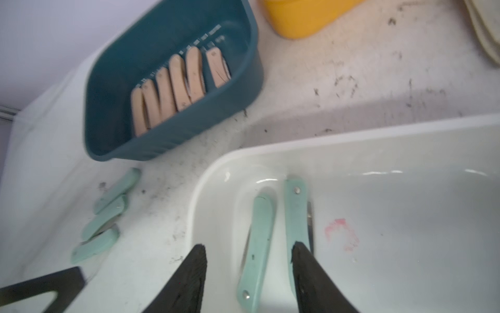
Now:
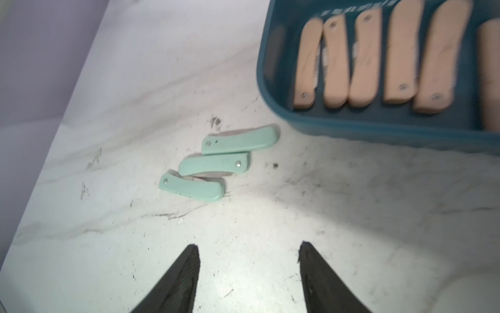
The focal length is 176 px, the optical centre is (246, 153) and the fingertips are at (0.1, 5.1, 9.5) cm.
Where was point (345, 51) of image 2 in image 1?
[154, 98]
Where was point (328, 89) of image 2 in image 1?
[151, 124]
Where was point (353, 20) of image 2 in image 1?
[155, 79]
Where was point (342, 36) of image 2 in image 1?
[151, 91]
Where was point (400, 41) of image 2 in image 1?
[176, 80]
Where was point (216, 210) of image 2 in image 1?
[117, 250]
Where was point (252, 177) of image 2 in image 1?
[132, 210]
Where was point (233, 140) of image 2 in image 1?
[112, 191]
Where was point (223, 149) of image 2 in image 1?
[107, 202]
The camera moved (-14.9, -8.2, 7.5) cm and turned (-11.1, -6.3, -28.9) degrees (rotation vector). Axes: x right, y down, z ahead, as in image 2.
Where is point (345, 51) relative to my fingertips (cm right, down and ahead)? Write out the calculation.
Same point in image 1: (154, 98)
Lens distortion: small
Corrected for the turn = (154, 98) rotated by (11.1, 6.3, 28.9) degrees = (217, 25)
Parallax in x = 217 − 345 = -128 px
Pixels from centre = 217 − 246 = -29 px
Depth = (focal length × move right − pixels from centre × move ahead) ÷ parallax = (176 × (-14.9) − (-29) × 7.5) ÷ (-128) = (-2622.4 − (-217.5)) ÷ (-128) = -2404.9 ÷ (-128) = 18.8 cm
Right of the camera ≈ 10.6 cm
Down from the camera ≈ -10.2 cm
Offset = (right, down, depth) − fingertips = (10.6, -10.2, 18.8) − (0.1, 5.1, 9.5) = (10.5, -15.3, 9.3) cm
Between the fingers? no
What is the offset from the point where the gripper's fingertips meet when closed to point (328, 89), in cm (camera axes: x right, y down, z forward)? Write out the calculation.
Same point in image 1: (151, 124)
Lens distortion: small
Corrected for the turn = (151, 124) rotated by (11.1, 6.3, 28.9) degrees = (202, 51)
Parallax in x = 202 − 328 = -126 px
Pixels from centre = 202 − 246 = -44 px
Depth = (focal length × move right − pixels from centre × move ahead) ÷ parallax = (176 × (-14.9) − (-44) × 7.5) ÷ (-126) = (-2622.4 − (-330)) ÷ (-126) = -2292.4 ÷ (-126) = 18.2 cm
Right of the camera ≈ 8.5 cm
Down from the camera ≈ -6.2 cm
Offset = (right, down, depth) − fingertips = (8.5, -6.2, 18.2) − (0.1, 5.1, 9.5) = (8.4, -11.3, 8.7) cm
Between the fingers? no
